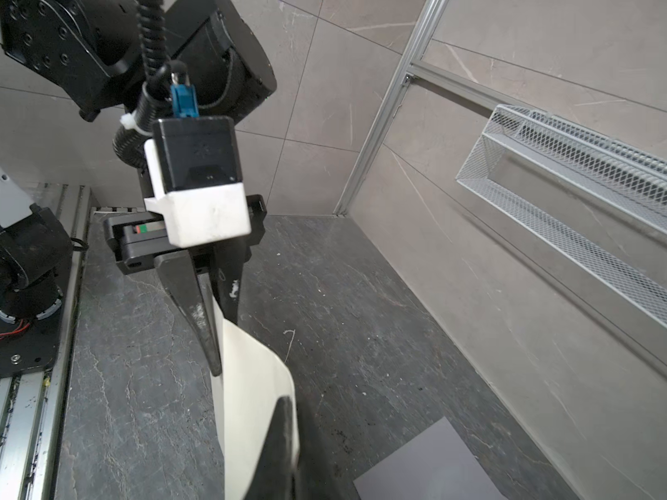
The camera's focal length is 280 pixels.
### In this picture, how far from the camera is the surface at 553,188?
[a] 57.2 centimetres
[b] 22.1 centimetres
[c] 35.6 centimetres
a

### What's the depth of the surface at 3,303 in this frame?
[a] 63.3 centimetres
[b] 29.7 centimetres
[c] 14.0 centimetres
b

### i need the depth for the surface at 26,430
[a] 26.4 centimetres
[b] 39.0 centimetres
a

### Camera-to-surface at 315,411 range?
[a] 42.6 centimetres
[b] 85.3 centimetres
[c] 10.6 centimetres
[d] 21.3 centimetres
a

### Check if the surface at 504,222 is closer to camera than the surface at 297,218.
[a] No
[b] Yes
b

### Find the distance between the surface at 405,179 and the camera.
[a] 29.1 centimetres
[b] 81.6 centimetres
[c] 48.7 centimetres
b

